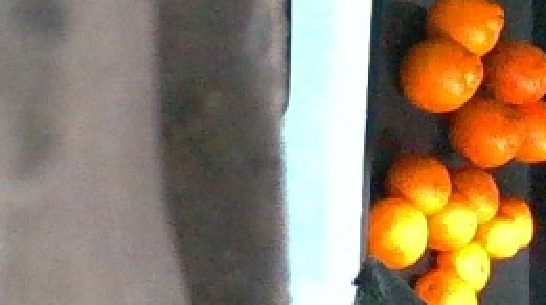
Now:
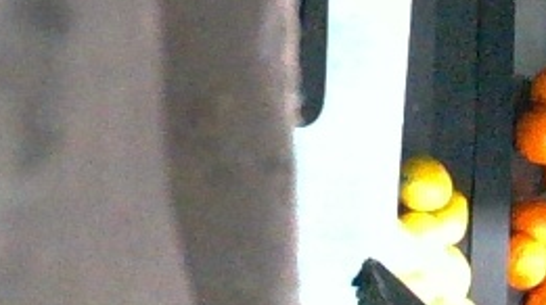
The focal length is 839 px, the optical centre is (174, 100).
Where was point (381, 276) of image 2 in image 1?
on the gripper
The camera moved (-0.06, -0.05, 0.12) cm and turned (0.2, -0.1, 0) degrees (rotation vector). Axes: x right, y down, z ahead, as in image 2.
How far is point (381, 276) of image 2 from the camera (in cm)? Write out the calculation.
In image 1: it moves with the camera, so can't triangulate
Depth by eye: about 9.6 cm
